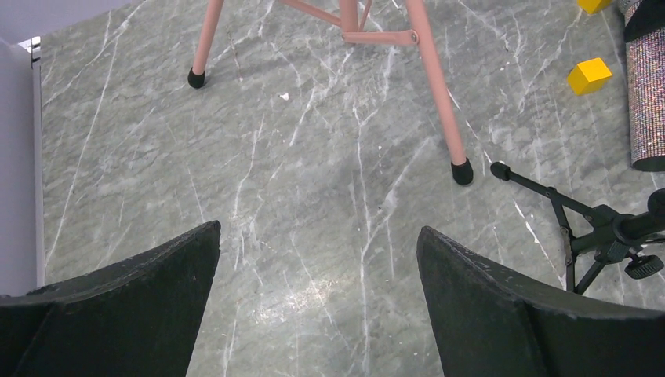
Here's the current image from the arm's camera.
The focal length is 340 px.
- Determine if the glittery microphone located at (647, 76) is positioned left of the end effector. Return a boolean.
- False
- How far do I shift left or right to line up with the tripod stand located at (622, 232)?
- 21.2 centimeters right, more or less.
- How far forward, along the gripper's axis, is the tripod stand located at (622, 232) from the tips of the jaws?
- Estimated 4.9 centimeters.
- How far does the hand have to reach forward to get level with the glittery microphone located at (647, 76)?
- That'd be 21.7 centimeters.
